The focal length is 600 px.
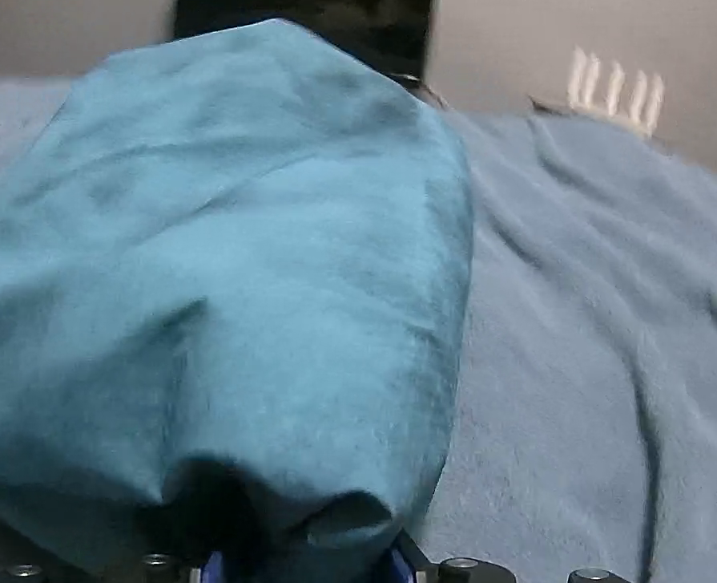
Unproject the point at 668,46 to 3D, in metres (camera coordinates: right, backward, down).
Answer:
(0.996, -1.621, -0.824)

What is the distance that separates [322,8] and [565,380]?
161.5 cm

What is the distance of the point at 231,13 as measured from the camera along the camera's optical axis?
165.6cm

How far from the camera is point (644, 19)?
5.273 ft

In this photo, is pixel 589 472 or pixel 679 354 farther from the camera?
pixel 679 354

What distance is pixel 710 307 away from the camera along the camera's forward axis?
376 mm

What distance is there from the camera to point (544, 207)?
53.7cm

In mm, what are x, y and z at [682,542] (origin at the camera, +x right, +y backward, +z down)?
(125, -187, 88)

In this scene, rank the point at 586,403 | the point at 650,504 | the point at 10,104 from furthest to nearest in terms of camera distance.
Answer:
the point at 10,104, the point at 586,403, the point at 650,504

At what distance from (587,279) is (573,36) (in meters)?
1.592

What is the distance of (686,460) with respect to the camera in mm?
231

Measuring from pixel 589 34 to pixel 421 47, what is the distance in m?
0.547

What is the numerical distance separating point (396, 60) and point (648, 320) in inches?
58.81

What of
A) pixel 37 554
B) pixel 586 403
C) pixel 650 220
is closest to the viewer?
pixel 37 554

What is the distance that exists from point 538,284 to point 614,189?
296 mm

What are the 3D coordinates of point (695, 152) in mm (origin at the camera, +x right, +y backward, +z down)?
(1114, -1720, -499)

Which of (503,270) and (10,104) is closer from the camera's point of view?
(503,270)

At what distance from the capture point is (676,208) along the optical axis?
55.6 cm

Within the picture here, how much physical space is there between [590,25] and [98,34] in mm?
1661

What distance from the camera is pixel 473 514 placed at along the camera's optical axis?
190mm

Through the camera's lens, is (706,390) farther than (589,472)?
Yes

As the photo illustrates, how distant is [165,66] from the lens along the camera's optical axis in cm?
34.9

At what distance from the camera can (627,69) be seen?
1679 mm
